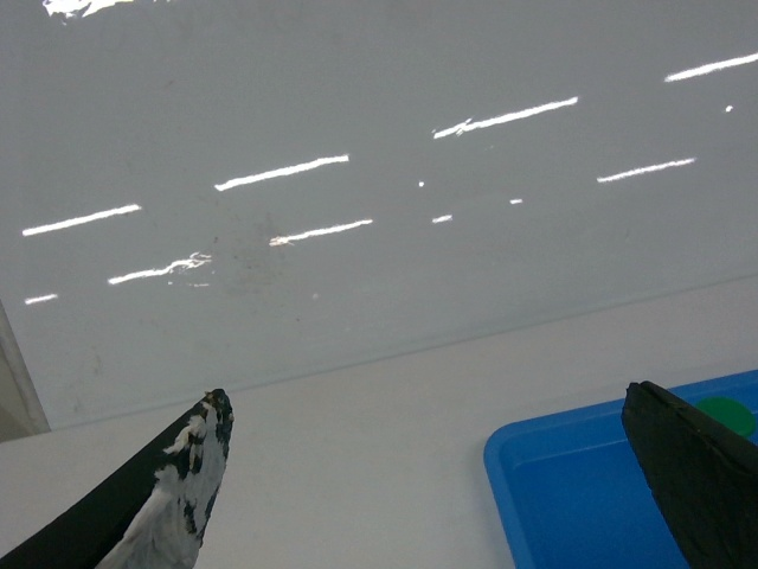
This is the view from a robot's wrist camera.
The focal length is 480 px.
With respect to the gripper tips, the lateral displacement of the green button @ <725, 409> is 9.6 in right.
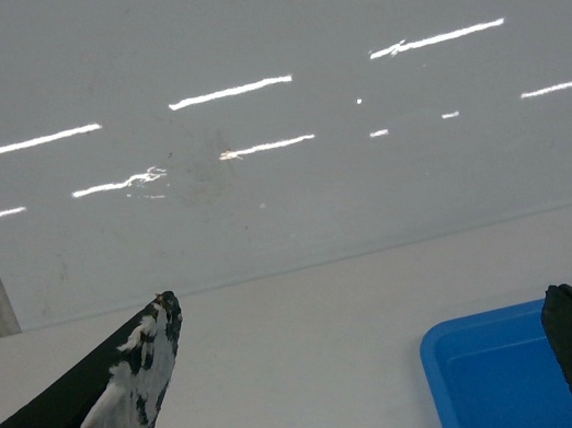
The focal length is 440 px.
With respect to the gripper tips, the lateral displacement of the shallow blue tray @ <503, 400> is 5.9 in right.
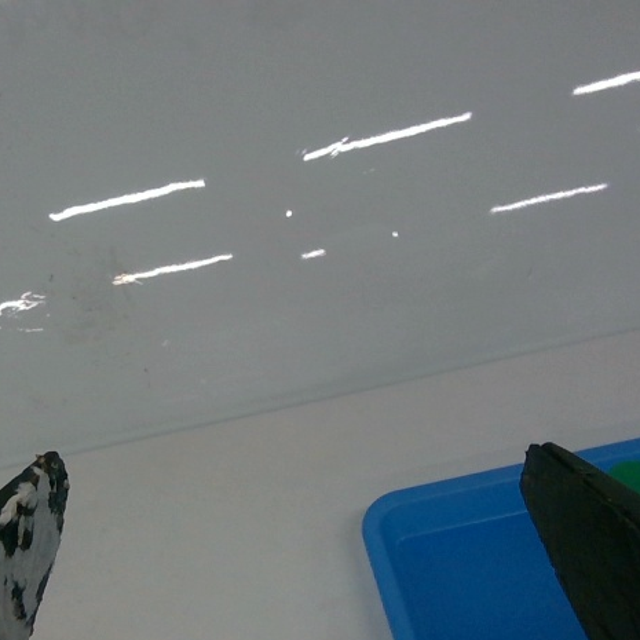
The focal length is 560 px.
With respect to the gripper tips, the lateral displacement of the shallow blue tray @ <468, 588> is 5.8 in right.
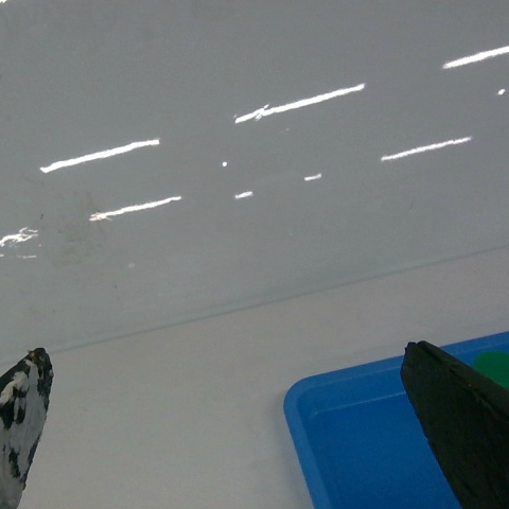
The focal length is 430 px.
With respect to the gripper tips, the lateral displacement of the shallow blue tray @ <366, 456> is 5.9 in right.
